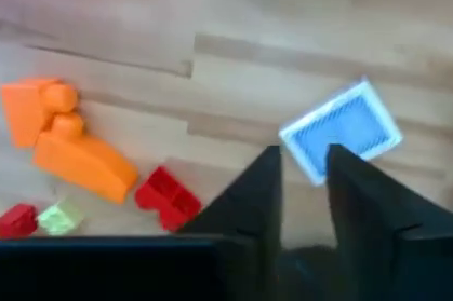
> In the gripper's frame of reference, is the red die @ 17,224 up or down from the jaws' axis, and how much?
Shift 195 mm down to line up.
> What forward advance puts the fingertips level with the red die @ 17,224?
Roughly 209 mm.
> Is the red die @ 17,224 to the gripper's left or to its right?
Left, judging by the image.
